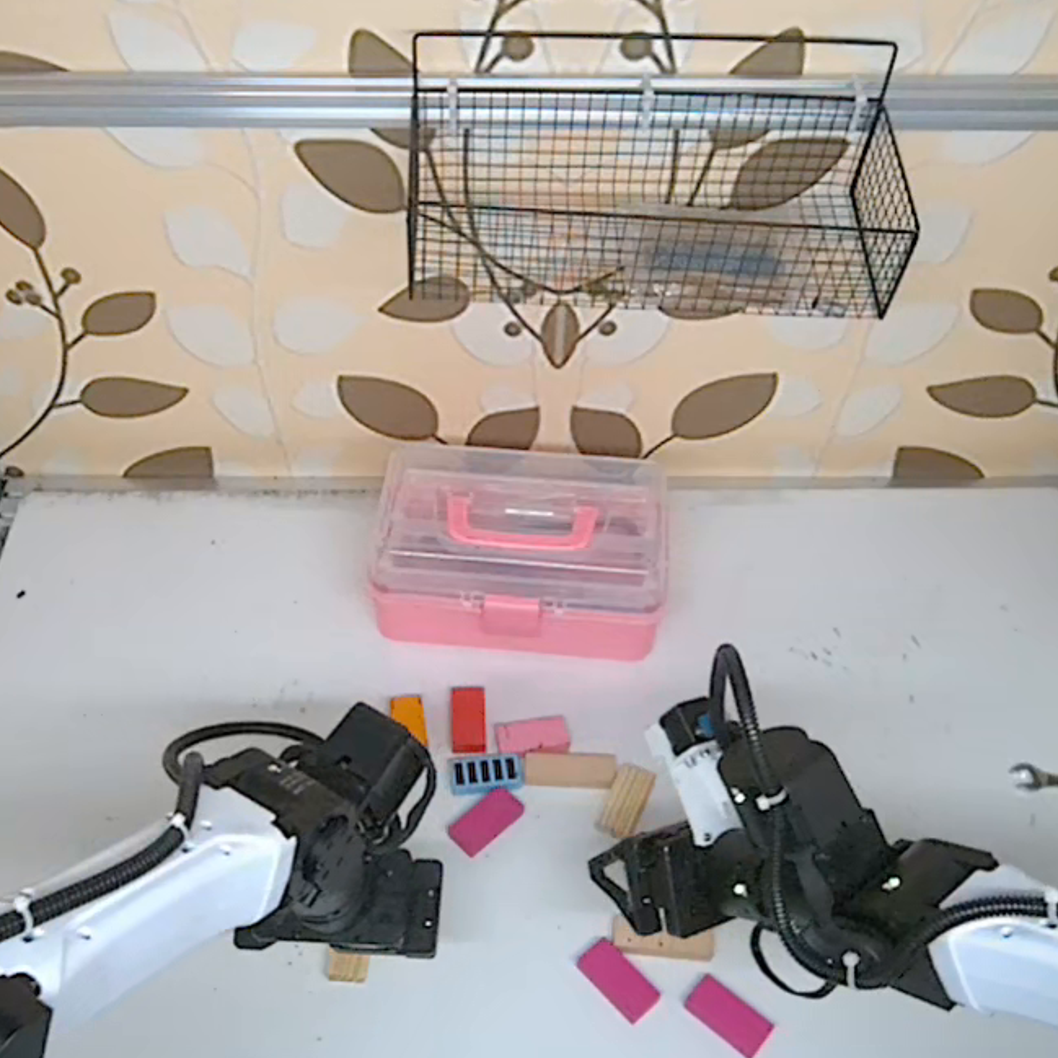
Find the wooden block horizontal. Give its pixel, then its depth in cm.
(561, 767), 101.6 cm
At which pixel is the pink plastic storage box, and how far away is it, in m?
(532, 551), 1.016 m
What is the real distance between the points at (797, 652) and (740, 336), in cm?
30.2
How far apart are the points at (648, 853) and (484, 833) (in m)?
0.22
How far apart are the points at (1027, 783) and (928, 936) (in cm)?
47.2
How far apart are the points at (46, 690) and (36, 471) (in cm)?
29.2
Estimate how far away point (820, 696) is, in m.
1.08
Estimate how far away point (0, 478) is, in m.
1.26
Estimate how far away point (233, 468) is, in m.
1.25
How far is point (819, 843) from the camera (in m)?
0.67
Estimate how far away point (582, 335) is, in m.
1.13
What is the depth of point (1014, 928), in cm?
57.8
